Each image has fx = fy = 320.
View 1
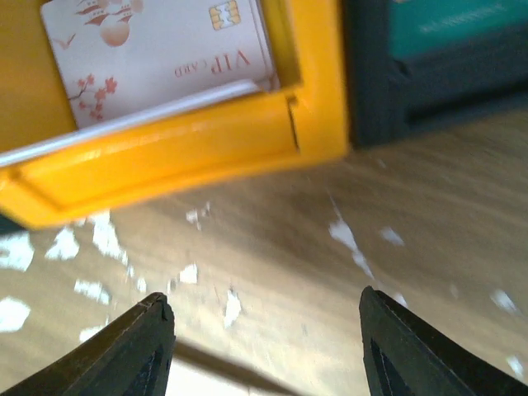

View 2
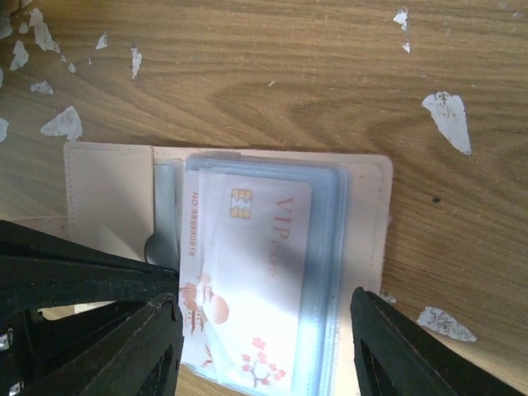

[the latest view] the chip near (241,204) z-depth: 12.5 centimetres
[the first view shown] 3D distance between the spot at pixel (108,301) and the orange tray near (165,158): 9.2 centimetres
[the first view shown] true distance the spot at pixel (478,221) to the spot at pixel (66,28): 18.5 centimetres
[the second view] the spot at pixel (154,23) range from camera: 14.6 centimetres
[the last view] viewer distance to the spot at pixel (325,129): 12.1 centimetres
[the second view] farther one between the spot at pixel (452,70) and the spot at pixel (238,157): The spot at pixel (238,157)
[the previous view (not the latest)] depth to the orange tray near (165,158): 10.1 centimetres
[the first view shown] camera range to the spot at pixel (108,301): 15.3 centimetres
